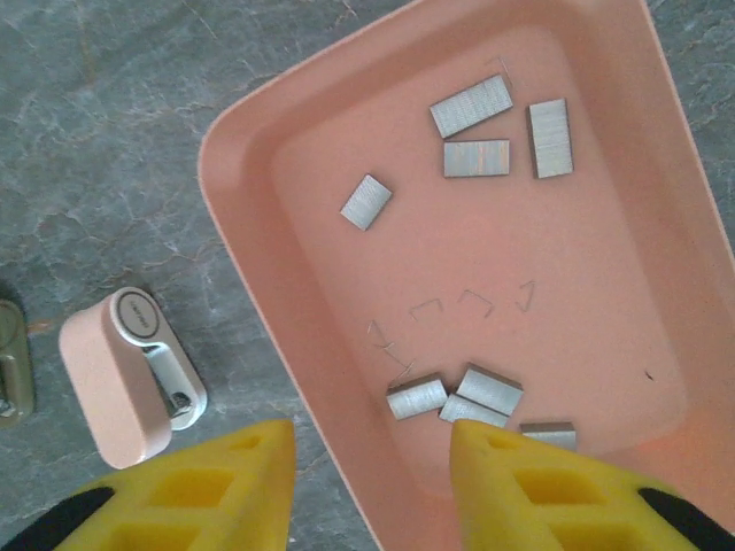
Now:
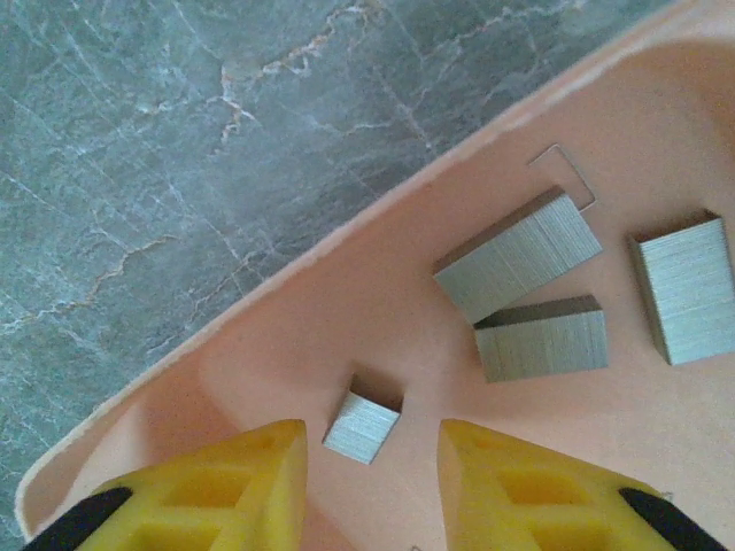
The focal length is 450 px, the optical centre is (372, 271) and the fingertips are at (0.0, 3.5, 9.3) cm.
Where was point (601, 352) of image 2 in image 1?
[505, 166]
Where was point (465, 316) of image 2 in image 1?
[441, 132]
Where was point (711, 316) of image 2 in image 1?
[558, 150]
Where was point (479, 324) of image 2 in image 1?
[447, 138]
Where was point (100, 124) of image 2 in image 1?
out of view
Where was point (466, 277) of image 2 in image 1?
[446, 110]
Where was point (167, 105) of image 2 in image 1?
out of view
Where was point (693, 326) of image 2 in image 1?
[549, 155]
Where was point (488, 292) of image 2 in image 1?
[455, 120]
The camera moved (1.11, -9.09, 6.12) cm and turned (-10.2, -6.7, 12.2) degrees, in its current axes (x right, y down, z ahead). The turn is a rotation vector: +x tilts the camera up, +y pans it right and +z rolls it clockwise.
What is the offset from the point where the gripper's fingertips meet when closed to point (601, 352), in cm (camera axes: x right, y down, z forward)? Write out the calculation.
In image 1: (505, 166)
Lens distortion: small
With the camera's turn undone = (505, 166) rotated by (10.2, 6.7, -12.2) degrees = (538, 35)
Shift in y = 35 − 352 = -317 px
Pixels from centre = 35 − 271 = -236 px
Depth = (focal length × move down − pixels from centre × move ahead) / shift = (450 × (-9.09) − (-236) × 6.12) / (-317) = (-4090.5 − (-1444.32)) / (-317) = -2646.18 / (-317) = 8.3 cm
Right of the camera = (x − centre x) × depth / focal length = (601 − 372) × 8.3 / 450 = 4.2 cm
Down from the camera = (y − centre y) × depth / focal length = (352 − 271) × 8.3 / 450 = 1.5 cm
Offset = (right, down, depth) − fingertips = (4.2, 1.5, 8.3) − (0.0, 3.5, 9.3) = (4.2, -2.0, -1.0) cm
Is that point where the fingertips would close? no
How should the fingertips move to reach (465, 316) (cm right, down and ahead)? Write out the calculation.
In image 1: (441, 132)
Lens distortion: small
With the camera's turn undone = (441, 132) rotated by (10.2, 6.7, -12.2) degrees = (460, 15)
Shift in y = 15 − 316 = -301 px
Pixels from centre = 15 − 271 = -256 px
Depth = (focal length × move down − pixels from centre × move ahead) / shift = (450 × (-9.09) − (-256) × 6.12) / (-301) = (-4090.5 − (-1566.72)) / (-301) = -2523.78 / (-301) = 8.4 cm
Right of the camera = (x − centre x) × depth / focal length = (465 − 372) × 8.4 / 450 = 1.7 cm
Down from the camera = (y − centre y) × depth / focal length = (316 − 271) × 8.4 / 450 = 0.8 cm
Offset = (right, down, depth) − fingertips = (1.7, 0.8, 8.4) − (0.0, 3.5, 9.3) = (1.7, -2.7, -0.9) cm
Is that point where the fingertips would close? no
